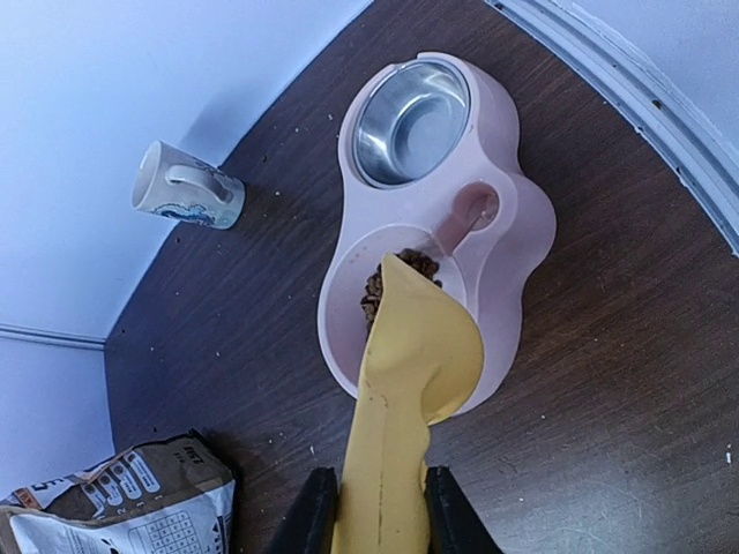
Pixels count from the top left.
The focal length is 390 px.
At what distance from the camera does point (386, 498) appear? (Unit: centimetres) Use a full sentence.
The distance from the camera to point (386, 498) is 8.1 centimeters.
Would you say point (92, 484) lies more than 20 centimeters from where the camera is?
Yes
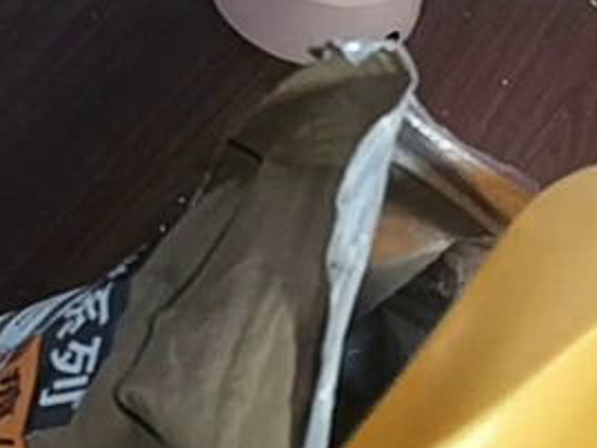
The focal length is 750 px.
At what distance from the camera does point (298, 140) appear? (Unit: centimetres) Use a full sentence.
The distance from the camera to point (298, 140) is 12.9 centimeters.
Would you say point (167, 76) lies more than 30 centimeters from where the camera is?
Yes
